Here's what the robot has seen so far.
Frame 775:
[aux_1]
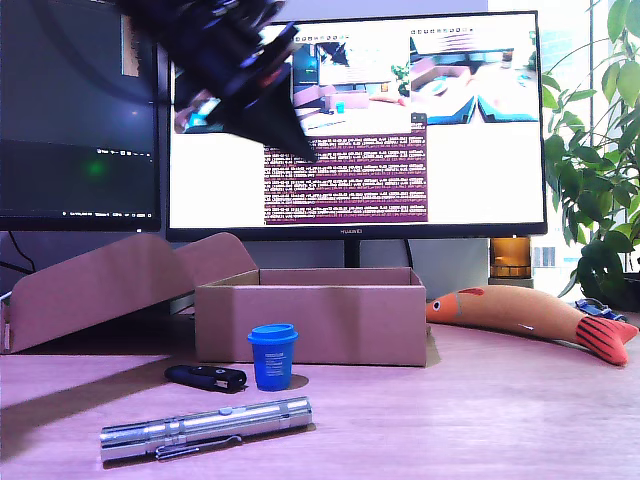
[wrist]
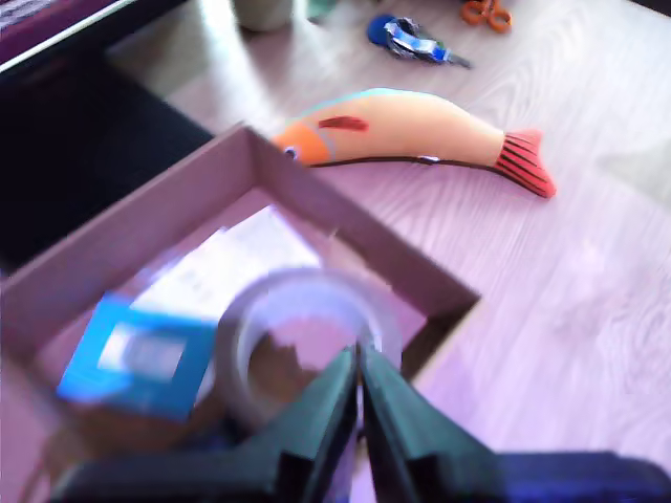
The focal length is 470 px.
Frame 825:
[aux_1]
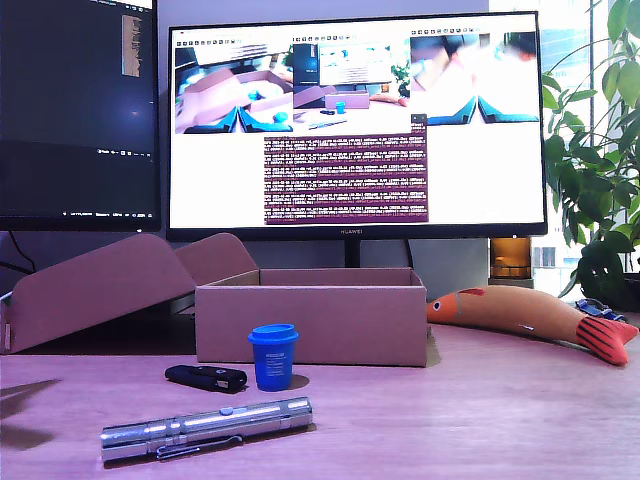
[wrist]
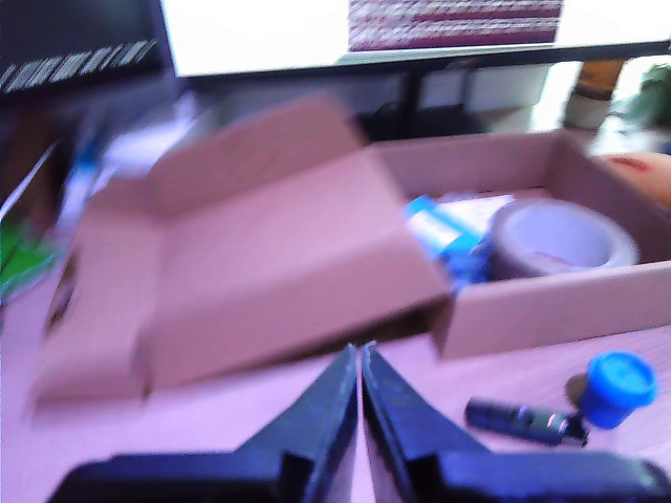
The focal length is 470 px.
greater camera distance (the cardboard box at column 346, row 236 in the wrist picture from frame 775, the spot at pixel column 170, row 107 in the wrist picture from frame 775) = spot at pixel column 170, row 107 in the wrist picture from frame 775
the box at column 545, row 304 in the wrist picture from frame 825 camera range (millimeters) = 310
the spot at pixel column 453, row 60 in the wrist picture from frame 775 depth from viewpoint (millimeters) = 470
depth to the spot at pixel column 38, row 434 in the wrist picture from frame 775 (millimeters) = 279
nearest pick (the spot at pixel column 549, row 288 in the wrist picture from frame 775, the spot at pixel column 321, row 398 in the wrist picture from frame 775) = spot at pixel column 321, row 398 in the wrist picture from frame 775
